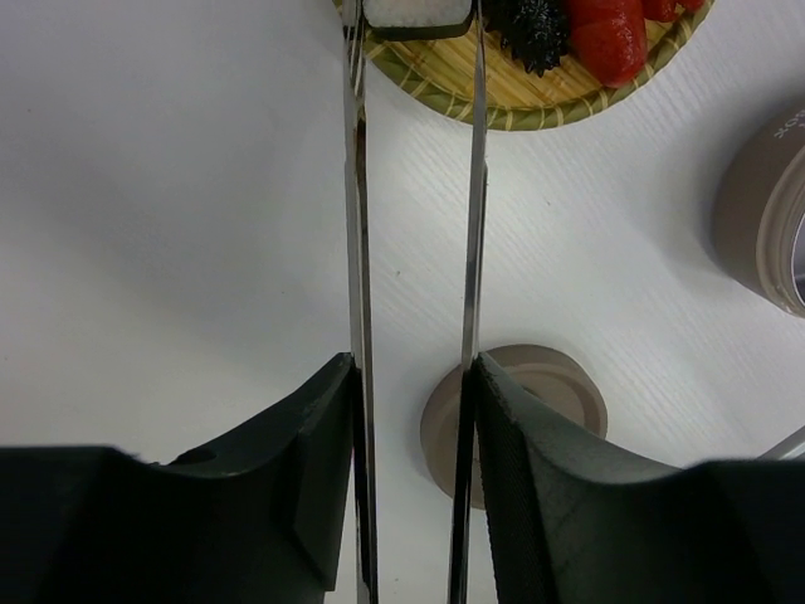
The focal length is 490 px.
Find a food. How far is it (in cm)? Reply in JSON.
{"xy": [532, 25], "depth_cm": 19.3}
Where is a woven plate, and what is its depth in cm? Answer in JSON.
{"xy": [434, 69], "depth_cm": 20.7}
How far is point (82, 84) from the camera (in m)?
0.207
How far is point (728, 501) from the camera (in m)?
0.032
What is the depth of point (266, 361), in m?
0.275
